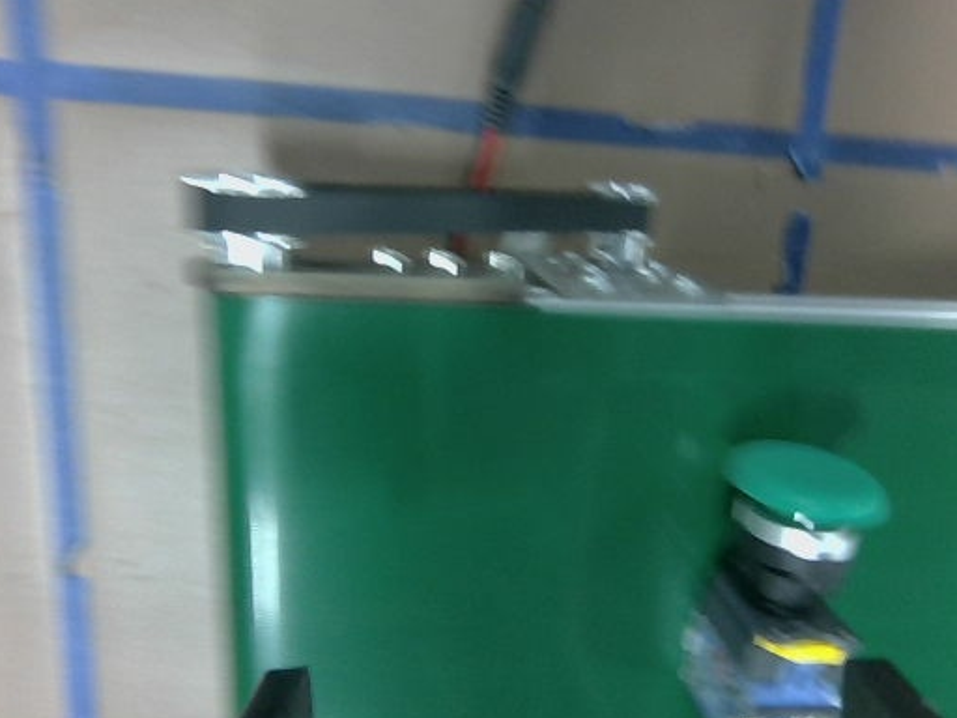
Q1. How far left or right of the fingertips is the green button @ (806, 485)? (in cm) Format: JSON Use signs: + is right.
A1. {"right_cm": 6.7}

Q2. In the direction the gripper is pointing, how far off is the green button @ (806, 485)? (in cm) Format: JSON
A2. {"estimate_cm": 7.0}

